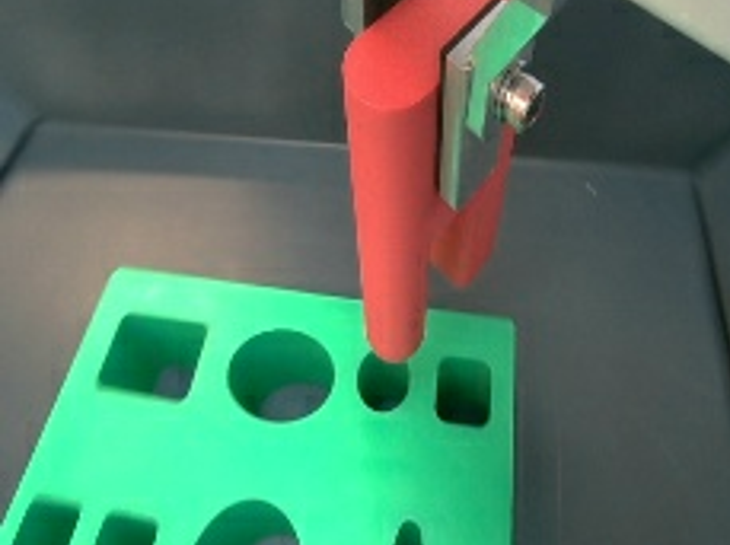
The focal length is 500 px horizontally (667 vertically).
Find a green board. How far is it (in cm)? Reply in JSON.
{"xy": [170, 444], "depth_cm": 23.9}
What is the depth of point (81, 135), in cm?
41.8
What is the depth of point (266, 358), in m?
0.280
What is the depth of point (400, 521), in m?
0.218
